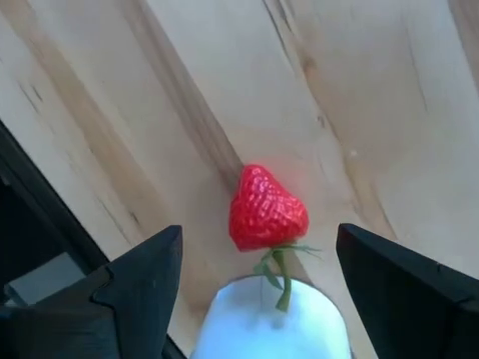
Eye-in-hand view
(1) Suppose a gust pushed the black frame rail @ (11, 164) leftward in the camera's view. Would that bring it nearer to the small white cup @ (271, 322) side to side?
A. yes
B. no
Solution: B. no
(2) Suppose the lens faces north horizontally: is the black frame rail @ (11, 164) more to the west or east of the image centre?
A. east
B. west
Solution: B. west
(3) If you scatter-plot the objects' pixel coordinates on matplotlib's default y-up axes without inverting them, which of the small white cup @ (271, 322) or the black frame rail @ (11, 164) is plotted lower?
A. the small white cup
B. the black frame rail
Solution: B. the black frame rail
